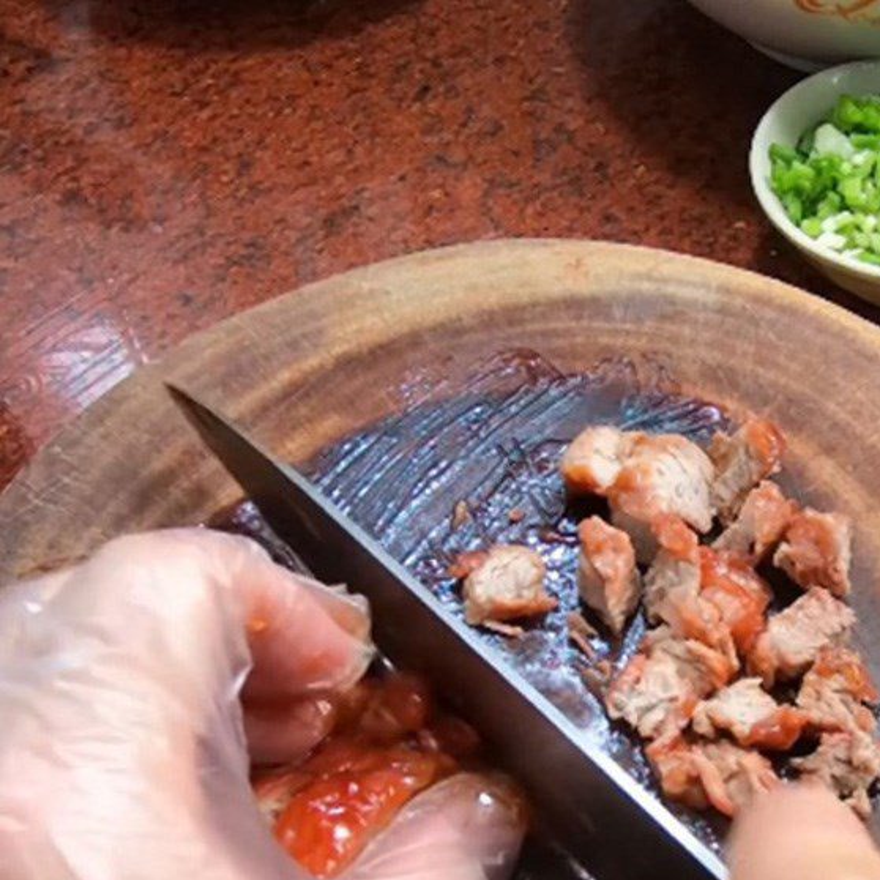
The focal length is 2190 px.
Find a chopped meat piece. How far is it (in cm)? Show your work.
Position in the image: (704, 590)
Edge pixels: (655, 532), (756, 637)
Size in the image = sqrt((756 - 655)^2 + (637 - 532)^2) = 146 px
Real size ≈ 3.8 cm
Depth = focal length * real size / size in the image = 2190 * 3.8 / 146 = 57.0 cm
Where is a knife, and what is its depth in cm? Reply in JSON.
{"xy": [503, 719], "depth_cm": 53.0}
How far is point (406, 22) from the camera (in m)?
0.756
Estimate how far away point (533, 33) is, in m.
0.754
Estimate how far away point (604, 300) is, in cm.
62.0
